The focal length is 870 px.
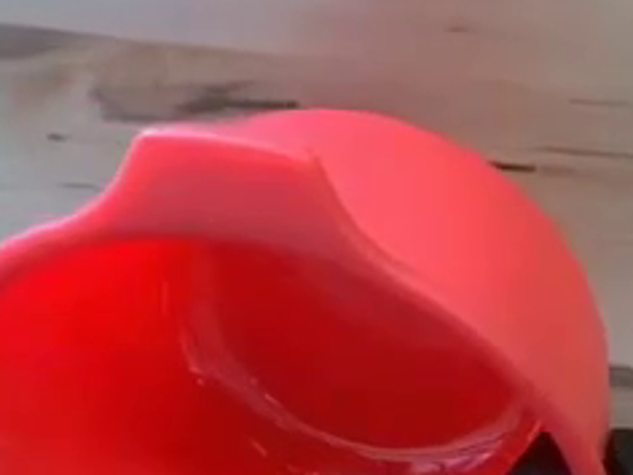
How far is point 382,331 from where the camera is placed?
13.6 centimetres

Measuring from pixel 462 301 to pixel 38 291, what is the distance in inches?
2.28

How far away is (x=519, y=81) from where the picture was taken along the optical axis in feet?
0.411

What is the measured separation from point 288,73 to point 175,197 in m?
0.058

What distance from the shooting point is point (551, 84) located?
12.4cm

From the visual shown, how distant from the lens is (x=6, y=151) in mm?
154

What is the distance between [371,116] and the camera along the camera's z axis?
13.1cm

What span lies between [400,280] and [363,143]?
35 millimetres

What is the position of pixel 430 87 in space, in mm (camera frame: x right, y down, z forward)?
(17, -22, 130)

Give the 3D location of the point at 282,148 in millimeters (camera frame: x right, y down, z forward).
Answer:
(-2, -7, 78)

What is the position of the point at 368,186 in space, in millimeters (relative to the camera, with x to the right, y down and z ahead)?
(6, -5, 92)

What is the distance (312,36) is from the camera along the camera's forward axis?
0.433 ft

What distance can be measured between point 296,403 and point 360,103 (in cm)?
4.9

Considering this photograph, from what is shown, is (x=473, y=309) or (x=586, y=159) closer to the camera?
(x=473, y=309)

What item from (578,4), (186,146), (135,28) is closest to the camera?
(186,146)

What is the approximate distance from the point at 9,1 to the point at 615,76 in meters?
0.089

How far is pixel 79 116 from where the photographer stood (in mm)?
148

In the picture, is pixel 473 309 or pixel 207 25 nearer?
pixel 473 309

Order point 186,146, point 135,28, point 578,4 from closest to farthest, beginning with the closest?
point 186,146
point 578,4
point 135,28

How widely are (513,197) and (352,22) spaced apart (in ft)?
0.111

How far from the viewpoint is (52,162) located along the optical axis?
0.500 ft

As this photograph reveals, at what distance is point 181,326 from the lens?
140 millimetres

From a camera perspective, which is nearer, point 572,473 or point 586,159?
point 572,473
